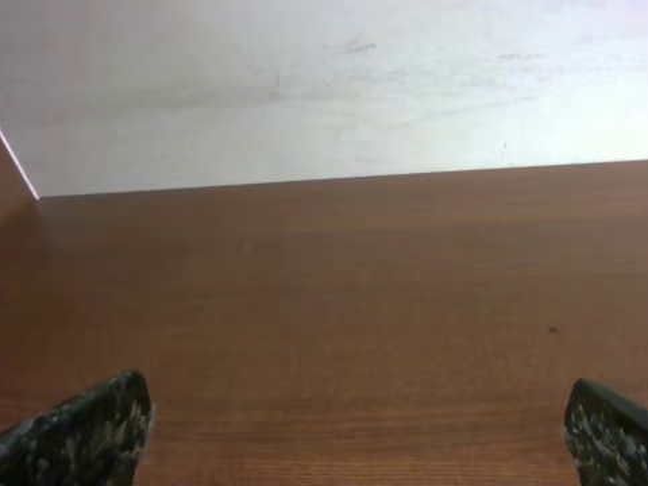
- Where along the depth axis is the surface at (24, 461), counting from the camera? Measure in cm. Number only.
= 6.4
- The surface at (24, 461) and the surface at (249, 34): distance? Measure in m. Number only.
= 0.565
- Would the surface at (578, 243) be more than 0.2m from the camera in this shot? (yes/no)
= yes
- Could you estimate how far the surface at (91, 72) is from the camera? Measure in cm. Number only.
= 60.4
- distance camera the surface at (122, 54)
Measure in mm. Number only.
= 585
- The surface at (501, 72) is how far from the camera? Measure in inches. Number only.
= 20.6
